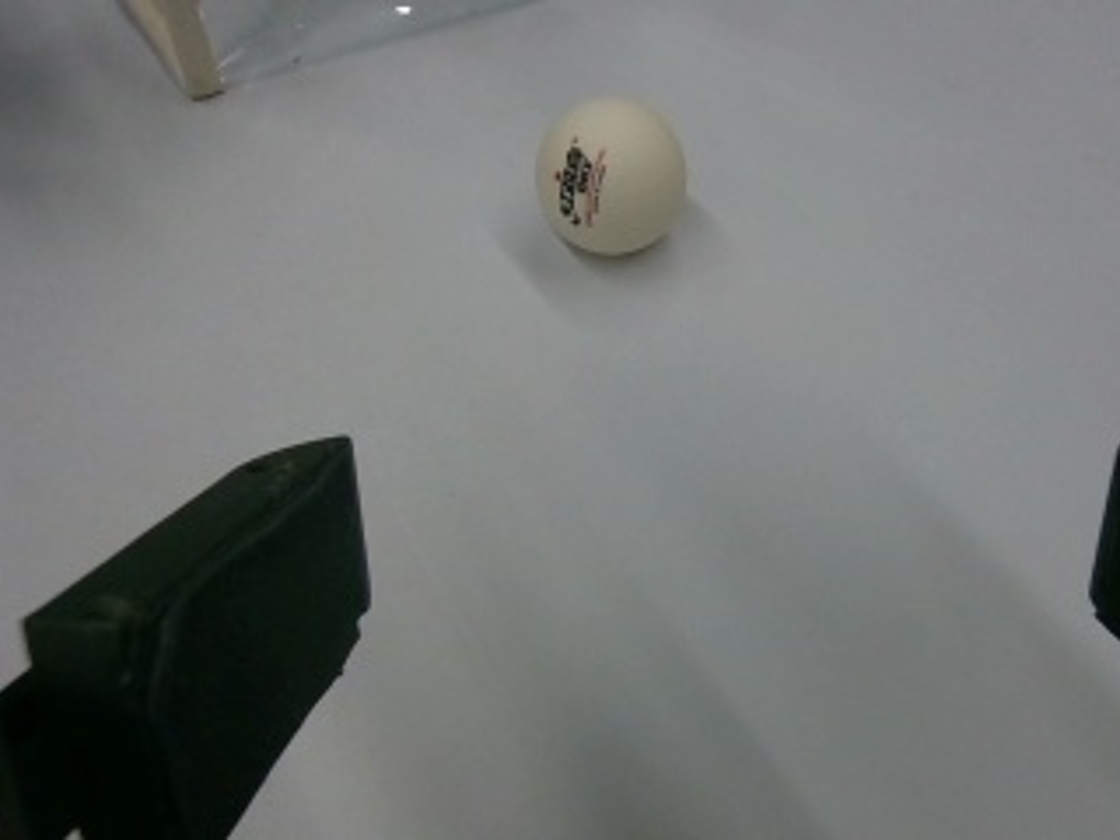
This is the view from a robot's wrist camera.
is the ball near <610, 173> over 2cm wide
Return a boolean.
True
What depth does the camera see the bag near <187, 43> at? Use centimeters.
Roughly 22.4cm.
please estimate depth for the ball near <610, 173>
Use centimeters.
Roughly 18.5cm.
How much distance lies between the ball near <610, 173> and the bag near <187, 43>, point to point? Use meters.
Roughly 0.145m.
